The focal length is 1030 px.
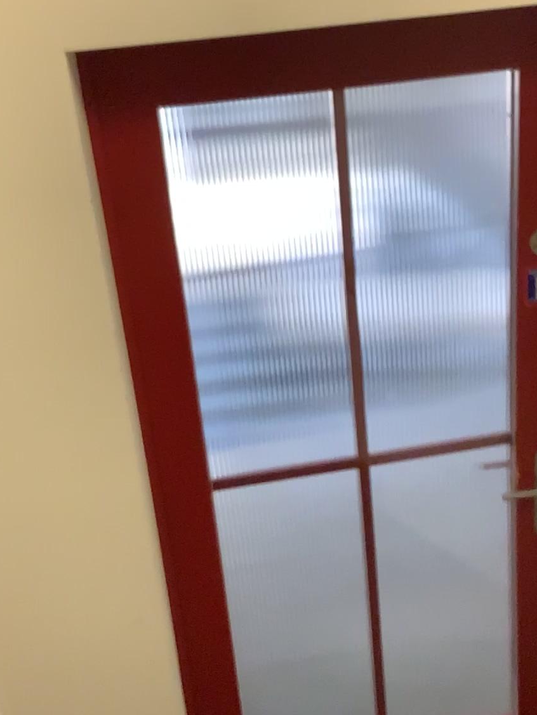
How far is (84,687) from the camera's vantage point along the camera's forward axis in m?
2.10

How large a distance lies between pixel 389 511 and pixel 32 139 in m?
2.32

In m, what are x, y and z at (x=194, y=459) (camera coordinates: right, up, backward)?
(-0.17, -0.23, -2.37)

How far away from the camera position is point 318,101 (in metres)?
2.11

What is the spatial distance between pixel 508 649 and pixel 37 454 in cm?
204

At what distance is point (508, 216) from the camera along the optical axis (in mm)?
2281

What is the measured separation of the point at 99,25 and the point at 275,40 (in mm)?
465

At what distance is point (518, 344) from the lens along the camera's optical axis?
2351mm

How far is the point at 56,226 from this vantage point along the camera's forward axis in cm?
177

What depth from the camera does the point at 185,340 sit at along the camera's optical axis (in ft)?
7.46

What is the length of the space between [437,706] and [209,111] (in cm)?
214

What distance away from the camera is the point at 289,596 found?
12.5 feet

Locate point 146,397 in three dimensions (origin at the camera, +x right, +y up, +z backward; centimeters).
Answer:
(-26, -9, -224)

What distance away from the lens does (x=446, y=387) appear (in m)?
3.53

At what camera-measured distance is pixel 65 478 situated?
1933 millimetres

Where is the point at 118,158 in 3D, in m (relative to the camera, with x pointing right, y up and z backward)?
(-0.30, 0.39, -2.08)
